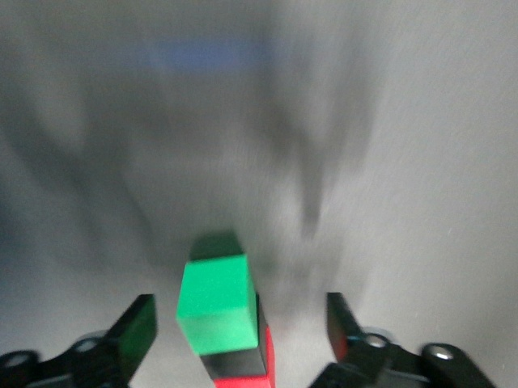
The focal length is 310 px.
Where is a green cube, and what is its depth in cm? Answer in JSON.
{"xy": [216, 313], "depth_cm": 14.0}
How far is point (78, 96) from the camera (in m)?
0.124
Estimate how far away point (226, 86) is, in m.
0.122
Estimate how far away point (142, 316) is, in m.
0.137
